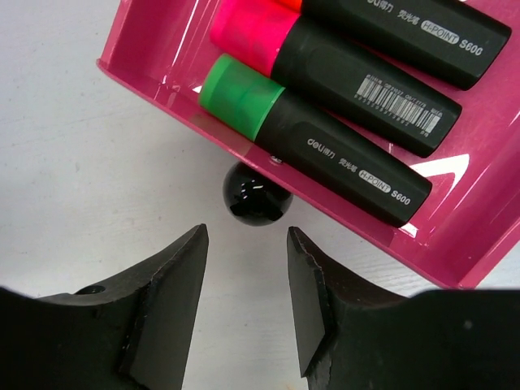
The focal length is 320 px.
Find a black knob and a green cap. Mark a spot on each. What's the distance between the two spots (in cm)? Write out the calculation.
Black knob: at (255, 199), depth ≈ 12.9 cm
Green cap: at (240, 97), depth ≈ 13.5 cm
Offset in the image plane ≈ 4.4 cm
Depth offset = 13.5 - 12.9 = 0.6 cm
Distance = sqrt(offset in the image plane^2 + depth offset^2) = sqrt(4.4^2 + 0.6^2) = 4.4 cm
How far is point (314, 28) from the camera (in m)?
0.125
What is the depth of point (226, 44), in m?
0.136
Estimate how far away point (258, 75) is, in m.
0.136
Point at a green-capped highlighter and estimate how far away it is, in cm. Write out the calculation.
Pixel: (291, 129)
Opposite edges: (207, 77), (418, 206)
Apparent span = sqrt((418 - 207)^2 + (206 - 77)^2) = 247 px
Real span ≈ 10.3 cm
Depth = focal length * real span / apparent span = 320 * 10.3 / 247 = 13.3 cm
